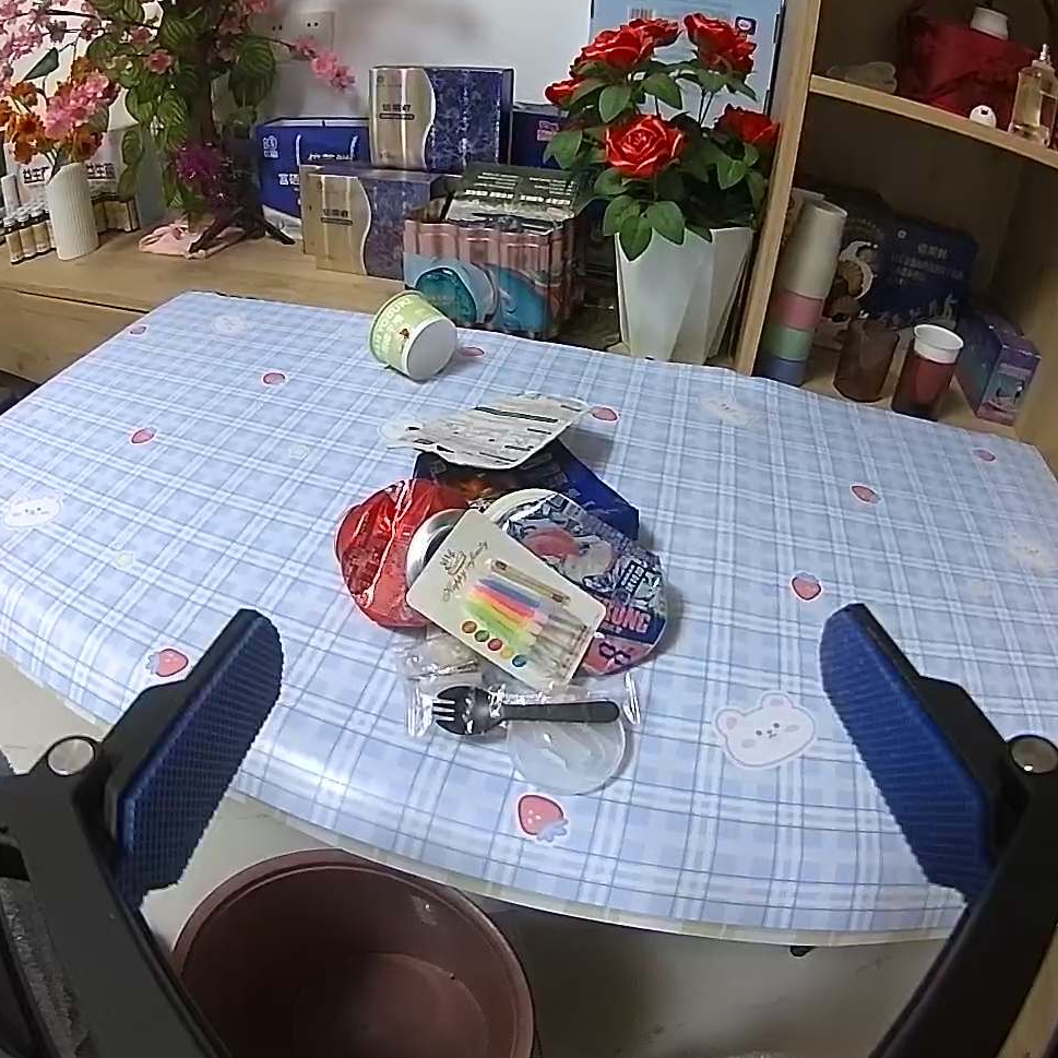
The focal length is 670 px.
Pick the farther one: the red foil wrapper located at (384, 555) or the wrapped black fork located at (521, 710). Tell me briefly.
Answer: I'd go with the red foil wrapper.
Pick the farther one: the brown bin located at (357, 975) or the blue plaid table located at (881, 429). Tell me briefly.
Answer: I'd go with the blue plaid table.
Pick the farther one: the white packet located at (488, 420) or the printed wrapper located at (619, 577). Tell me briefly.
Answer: I'd go with the white packet.
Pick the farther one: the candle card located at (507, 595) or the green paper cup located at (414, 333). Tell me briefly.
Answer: I'd go with the green paper cup.
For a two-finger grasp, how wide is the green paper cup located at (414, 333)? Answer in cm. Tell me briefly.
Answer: I'd put it at 9 cm.
